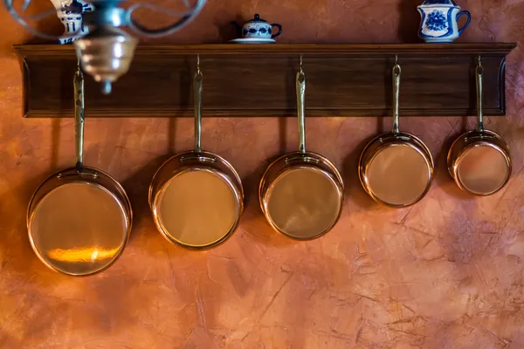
What's the camera's distance to the copper saucepan @ (79, 213)? (in cm) Roughly is fine.
=> ~163 centimetres
Wider than 10 centimetres? I mean the copper saucepan @ (79, 213).
=> yep
I need to know which is larger in reality, the wooden shelf @ (273, 78) or the copper saucepan @ (79, 213).
=> the wooden shelf
Give the depth of the wooden shelf @ (273, 78) relative to the camera. (in cm) Roughly is fine.
=> ~166 centimetres
